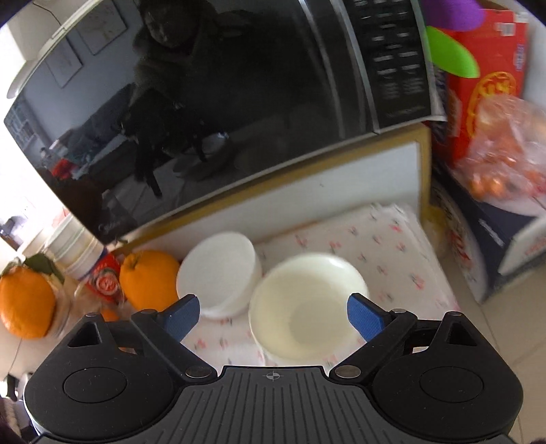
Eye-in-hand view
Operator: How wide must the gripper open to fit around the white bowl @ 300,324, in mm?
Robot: 115 mm.
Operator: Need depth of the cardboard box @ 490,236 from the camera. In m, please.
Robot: 0.327 m.
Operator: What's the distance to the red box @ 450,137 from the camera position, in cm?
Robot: 37.7 cm.
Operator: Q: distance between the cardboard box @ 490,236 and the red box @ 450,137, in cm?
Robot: 20.0 cm.
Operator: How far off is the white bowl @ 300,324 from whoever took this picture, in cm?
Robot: 25.6 cm.
